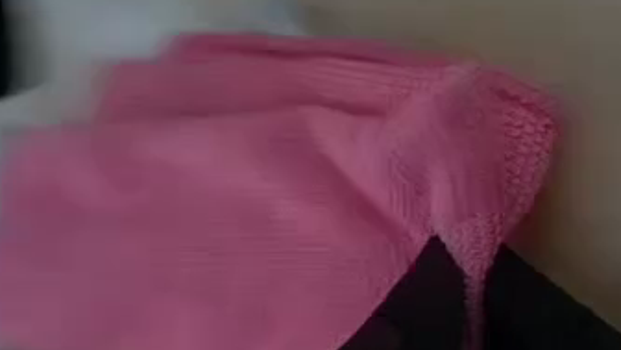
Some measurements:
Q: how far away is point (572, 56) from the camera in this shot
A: 9.9 cm
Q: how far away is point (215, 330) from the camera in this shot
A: 15.7 cm
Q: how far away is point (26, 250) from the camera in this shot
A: 20.3 cm
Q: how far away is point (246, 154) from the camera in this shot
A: 15.1 cm
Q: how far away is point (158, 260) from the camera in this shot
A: 17.1 cm
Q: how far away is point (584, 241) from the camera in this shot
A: 9.6 cm
